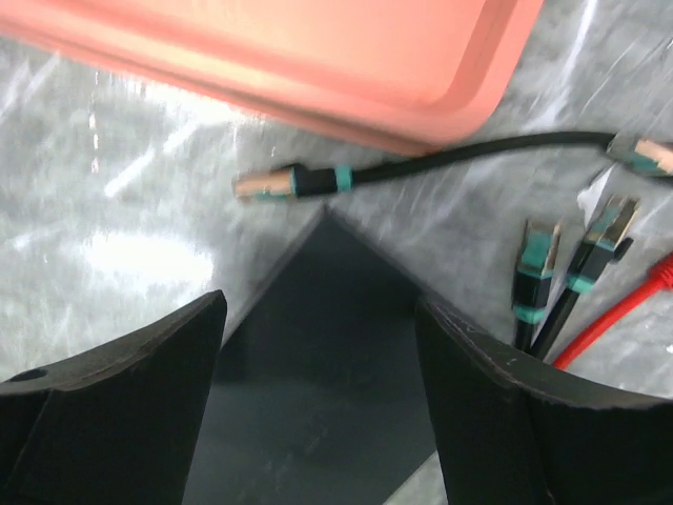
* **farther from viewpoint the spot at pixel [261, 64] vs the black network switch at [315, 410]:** The black network switch at [315, 410].
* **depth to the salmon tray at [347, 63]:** 14.9 cm.
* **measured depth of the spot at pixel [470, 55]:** 14.0 cm.
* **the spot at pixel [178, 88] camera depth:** 15.0 cm.
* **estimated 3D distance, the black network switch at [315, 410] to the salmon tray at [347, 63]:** 13.3 cm.
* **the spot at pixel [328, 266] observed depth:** 15.6 cm.
